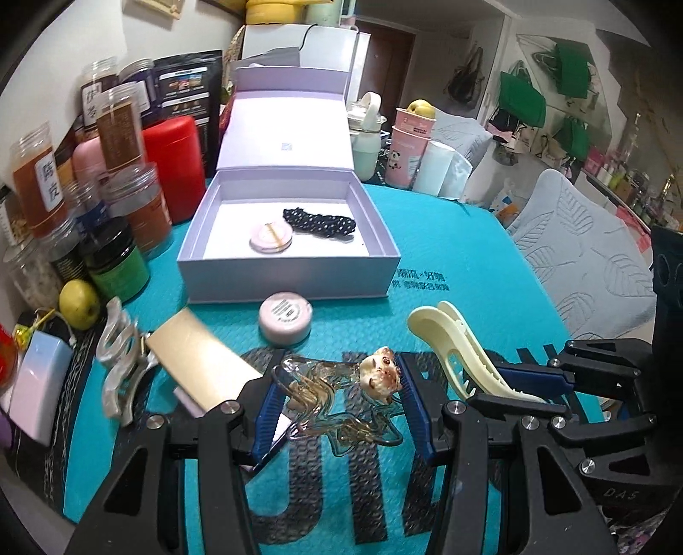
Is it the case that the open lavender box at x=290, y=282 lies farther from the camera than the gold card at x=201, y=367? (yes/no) Yes.
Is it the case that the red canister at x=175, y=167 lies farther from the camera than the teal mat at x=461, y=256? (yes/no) No.
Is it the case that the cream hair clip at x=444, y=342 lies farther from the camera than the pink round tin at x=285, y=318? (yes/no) No.
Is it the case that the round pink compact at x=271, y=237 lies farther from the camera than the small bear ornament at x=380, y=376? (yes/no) Yes.
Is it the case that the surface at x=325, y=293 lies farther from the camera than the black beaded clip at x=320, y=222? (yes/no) No.
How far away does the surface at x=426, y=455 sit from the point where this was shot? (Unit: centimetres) 6.3
